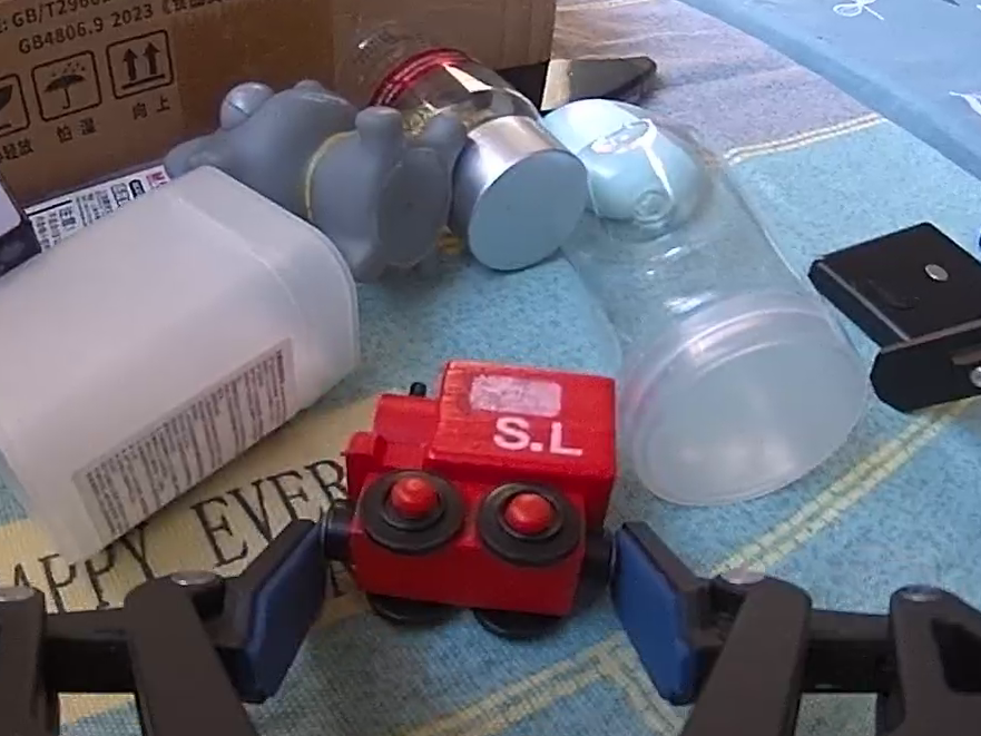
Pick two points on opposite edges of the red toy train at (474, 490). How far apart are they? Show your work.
Physical size ~ 4.5 cm
Opposite edges: (461, 607), (488, 366)
Apparent size = sqrt((488 - 461)**2 + (607 - 366)**2) = 243 px
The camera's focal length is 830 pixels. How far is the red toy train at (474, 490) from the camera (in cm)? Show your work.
Distance from the camera = focal length * physical size / apparent size = 830 * 4.5 / 243 = 15.4 cm
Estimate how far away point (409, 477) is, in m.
0.141
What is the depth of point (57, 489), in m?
0.138
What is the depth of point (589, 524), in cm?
14.7
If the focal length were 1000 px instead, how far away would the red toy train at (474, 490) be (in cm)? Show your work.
Distance from the camera = focal length * physical size / apparent size = 1000 * 4.5 / 243 = 18.5 cm
